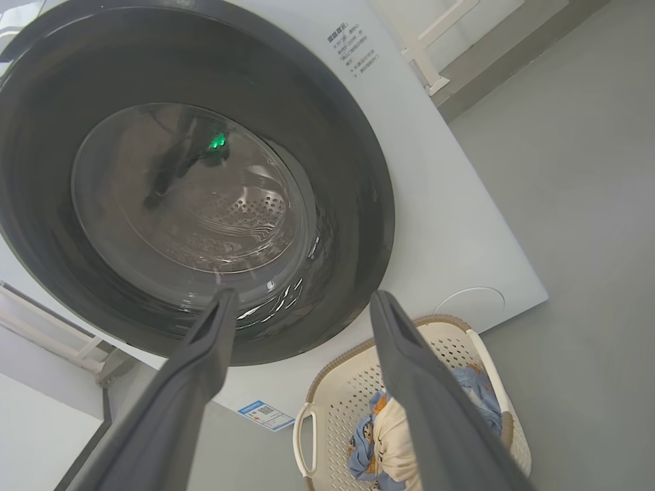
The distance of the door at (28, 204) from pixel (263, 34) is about 0.337 m.
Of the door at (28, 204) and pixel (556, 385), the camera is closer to the door at (28, 204).
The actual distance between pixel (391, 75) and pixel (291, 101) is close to 0.112 m.
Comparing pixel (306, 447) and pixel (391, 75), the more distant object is pixel (306, 447).
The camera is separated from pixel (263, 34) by 0.282 m.
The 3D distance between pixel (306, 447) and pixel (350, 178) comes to 0.421 m.
